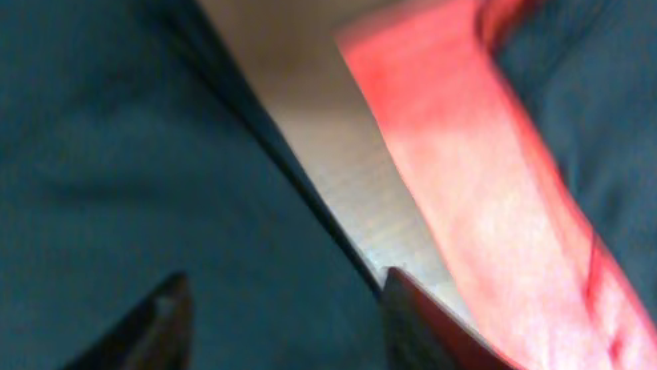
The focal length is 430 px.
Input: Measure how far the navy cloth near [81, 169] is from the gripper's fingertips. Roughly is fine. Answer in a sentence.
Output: From the end effector fingertips to the navy cloth near [81, 169] it is 11cm.
